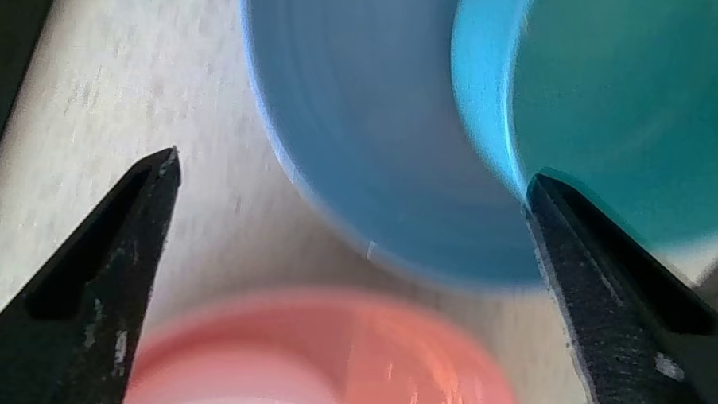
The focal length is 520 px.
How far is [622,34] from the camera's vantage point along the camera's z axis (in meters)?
0.185

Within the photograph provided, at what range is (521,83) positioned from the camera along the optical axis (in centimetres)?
18.1

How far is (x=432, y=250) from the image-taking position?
0.176 m

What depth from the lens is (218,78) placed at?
157mm

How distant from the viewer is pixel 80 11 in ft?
0.457

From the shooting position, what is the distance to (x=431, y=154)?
178 millimetres

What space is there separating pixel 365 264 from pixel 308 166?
0.059m

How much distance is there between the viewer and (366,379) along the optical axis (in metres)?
0.227

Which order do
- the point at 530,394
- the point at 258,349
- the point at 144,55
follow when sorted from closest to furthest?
the point at 144,55, the point at 258,349, the point at 530,394

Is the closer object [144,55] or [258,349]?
[144,55]

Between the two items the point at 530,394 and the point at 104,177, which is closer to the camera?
the point at 104,177

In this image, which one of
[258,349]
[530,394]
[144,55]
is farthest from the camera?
[530,394]

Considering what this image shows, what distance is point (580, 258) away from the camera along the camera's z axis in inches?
3.89

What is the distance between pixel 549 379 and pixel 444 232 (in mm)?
132

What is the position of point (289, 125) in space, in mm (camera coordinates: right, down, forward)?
(-20, -22, 149)

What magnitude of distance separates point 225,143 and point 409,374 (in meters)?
0.134

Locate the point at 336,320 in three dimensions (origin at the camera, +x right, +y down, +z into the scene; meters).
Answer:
(-0.009, 0.047, 0.206)

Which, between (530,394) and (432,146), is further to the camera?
(530,394)

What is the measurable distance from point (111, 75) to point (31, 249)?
0.216ft

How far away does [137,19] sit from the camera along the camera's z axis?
0.473ft

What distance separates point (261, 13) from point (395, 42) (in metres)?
0.046

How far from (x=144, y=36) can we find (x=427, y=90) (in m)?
0.090

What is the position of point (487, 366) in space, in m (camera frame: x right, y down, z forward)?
(0.056, 0.072, 0.233)
